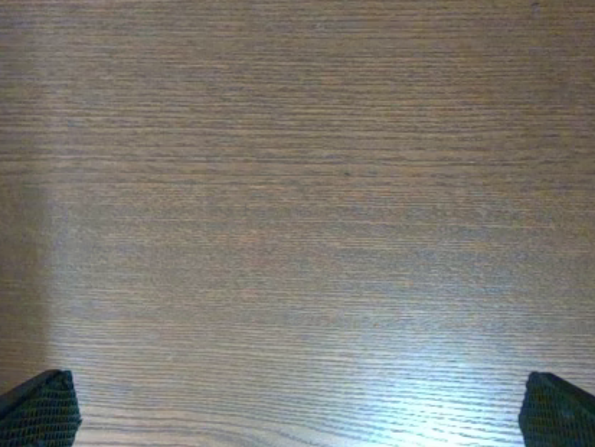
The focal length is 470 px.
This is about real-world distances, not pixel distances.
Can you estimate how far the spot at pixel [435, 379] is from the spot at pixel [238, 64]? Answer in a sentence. As the crow flies, the spot at pixel [238, 64] to the spot at pixel [435, 379] is 21.9cm.
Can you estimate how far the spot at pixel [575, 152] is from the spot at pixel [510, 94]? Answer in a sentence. As the crow flies, the spot at pixel [510, 94] to the spot at pixel [575, 152] is 4.9cm.
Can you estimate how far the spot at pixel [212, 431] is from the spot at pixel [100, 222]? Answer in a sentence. As the crow flies, the spot at pixel [100, 222] to the spot at pixel [212, 431] is 14.8cm.
